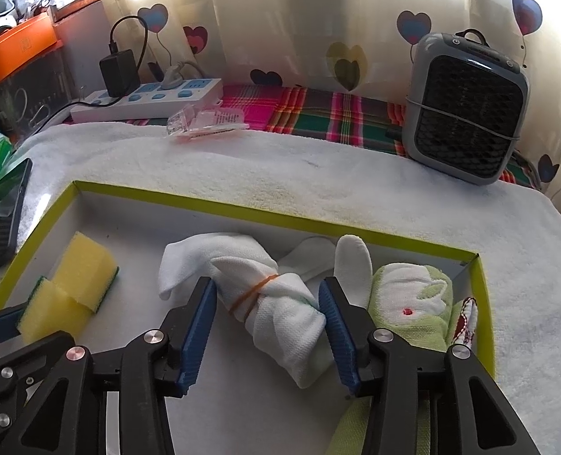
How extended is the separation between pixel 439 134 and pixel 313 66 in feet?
0.68

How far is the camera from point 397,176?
225 mm

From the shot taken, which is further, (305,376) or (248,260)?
(248,260)

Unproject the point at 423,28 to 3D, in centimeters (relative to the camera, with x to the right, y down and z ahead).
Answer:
(17.3, -22.8, 22.2)

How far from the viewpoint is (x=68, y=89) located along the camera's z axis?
1.305ft

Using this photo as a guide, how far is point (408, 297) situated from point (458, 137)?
0.592ft

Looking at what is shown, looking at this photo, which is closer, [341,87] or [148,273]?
[148,273]

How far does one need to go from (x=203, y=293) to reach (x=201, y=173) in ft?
0.43

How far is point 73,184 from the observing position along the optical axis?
0.16 m

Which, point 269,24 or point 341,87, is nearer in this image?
point 269,24

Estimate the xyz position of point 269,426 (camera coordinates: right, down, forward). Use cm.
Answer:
(-0.3, 9.2, 10.1)

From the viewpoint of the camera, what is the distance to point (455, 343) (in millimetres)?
89

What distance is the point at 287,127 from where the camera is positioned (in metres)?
0.28

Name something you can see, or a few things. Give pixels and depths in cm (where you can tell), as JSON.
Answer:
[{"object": "clear packet", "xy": [201, 124]}, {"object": "power strip", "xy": [152, 97], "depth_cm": 29.8}, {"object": "grey fan heater", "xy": [466, 108], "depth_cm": 17.8}, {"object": "orange band", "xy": [252, 292]}]

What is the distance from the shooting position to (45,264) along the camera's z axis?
141 mm

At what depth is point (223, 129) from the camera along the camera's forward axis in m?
0.24

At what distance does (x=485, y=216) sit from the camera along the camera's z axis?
0.19 m

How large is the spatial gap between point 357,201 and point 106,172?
224mm
